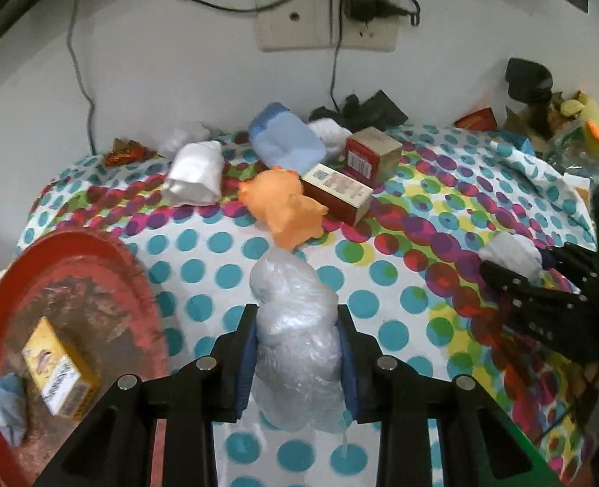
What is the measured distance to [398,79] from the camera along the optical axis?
30.6cm

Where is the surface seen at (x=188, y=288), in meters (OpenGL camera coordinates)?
(-0.095, -0.038, -0.215)

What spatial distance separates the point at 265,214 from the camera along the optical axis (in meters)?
0.224

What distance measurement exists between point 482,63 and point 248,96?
0.361 metres

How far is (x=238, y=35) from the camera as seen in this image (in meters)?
0.244

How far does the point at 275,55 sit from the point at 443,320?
13.34 inches

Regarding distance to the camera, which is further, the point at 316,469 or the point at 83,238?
the point at 83,238

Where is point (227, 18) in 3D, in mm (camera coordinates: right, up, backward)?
(-82, 262, -222)

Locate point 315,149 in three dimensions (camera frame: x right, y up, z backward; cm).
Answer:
(1.6, 9.6, -26.1)

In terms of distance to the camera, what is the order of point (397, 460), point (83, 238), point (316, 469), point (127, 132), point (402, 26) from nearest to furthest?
point (397, 460)
point (316, 469)
point (83, 238)
point (402, 26)
point (127, 132)

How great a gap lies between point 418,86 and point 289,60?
188mm

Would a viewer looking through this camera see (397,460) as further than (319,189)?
No

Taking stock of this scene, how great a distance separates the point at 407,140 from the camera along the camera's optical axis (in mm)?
333

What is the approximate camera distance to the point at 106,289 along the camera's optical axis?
21.2cm

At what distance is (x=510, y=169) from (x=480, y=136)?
0.285 feet

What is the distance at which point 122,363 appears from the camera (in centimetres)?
17.1

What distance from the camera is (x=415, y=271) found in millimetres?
216

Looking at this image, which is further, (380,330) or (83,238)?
(83,238)

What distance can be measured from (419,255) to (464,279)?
0.049 metres

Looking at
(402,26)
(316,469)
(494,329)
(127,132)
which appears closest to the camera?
(316,469)

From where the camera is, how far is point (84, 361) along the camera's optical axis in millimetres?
167

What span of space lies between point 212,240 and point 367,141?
18.2 centimetres

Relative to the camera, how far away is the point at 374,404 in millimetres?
63
